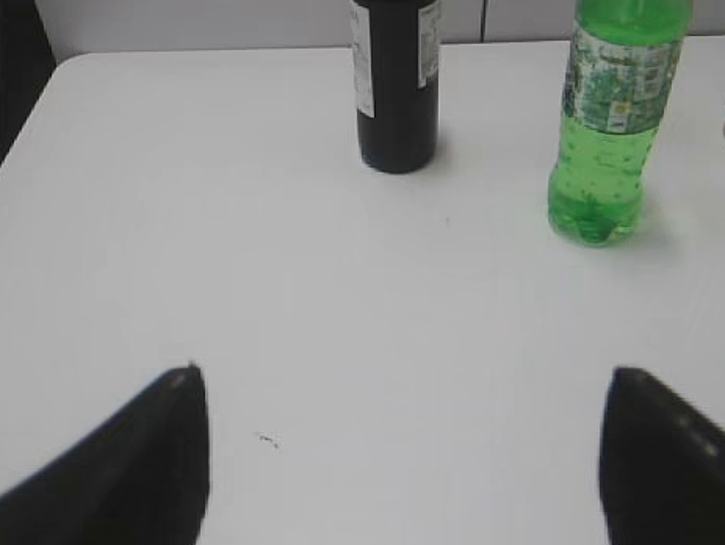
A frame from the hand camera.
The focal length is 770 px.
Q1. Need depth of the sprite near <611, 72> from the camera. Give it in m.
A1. 0.404 meters

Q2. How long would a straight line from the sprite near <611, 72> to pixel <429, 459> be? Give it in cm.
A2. 22.3 centimeters

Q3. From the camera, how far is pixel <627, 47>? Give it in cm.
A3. 39.2 centimeters

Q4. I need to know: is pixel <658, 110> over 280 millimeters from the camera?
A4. Yes

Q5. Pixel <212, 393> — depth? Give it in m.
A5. 0.409 meters

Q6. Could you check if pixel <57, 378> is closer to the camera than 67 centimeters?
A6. Yes

